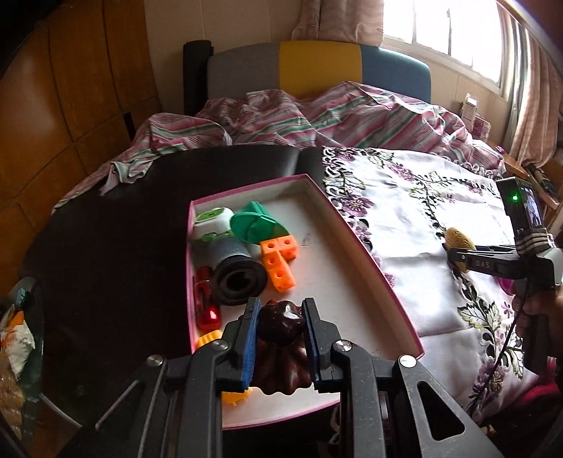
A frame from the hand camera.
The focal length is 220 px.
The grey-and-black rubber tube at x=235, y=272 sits 19.9 centimeters from the camera.
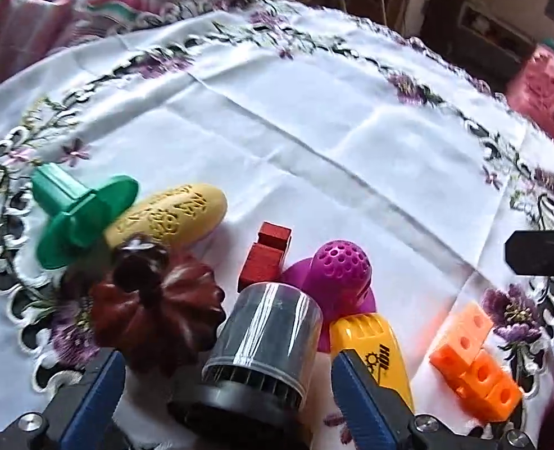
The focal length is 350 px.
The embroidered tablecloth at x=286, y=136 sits 27.3 centimeters from the camera.
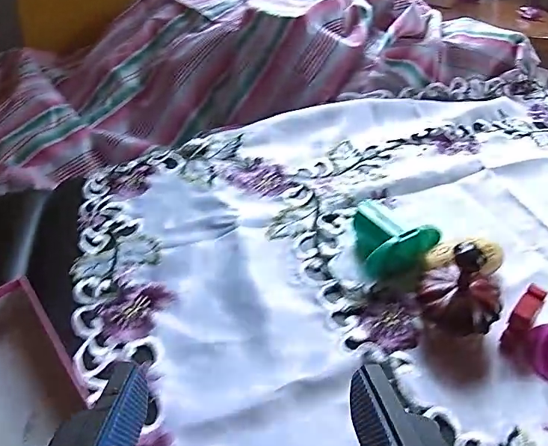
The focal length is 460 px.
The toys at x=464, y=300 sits 27.8 centimeters from the camera.
